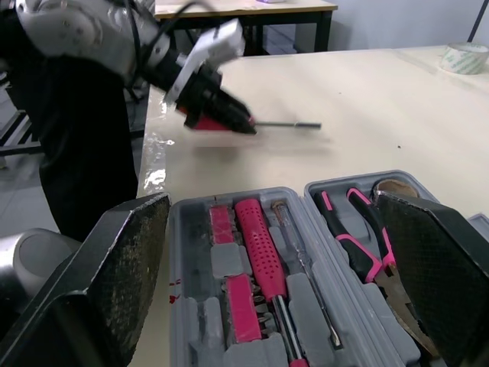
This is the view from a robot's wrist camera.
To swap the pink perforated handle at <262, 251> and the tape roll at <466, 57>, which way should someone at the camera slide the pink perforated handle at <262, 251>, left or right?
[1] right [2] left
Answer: [1] right
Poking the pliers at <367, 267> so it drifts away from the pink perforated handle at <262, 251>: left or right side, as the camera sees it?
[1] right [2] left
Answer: [2] left
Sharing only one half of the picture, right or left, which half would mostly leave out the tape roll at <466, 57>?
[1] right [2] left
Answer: [2] left
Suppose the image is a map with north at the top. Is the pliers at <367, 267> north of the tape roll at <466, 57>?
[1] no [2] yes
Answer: [1] no
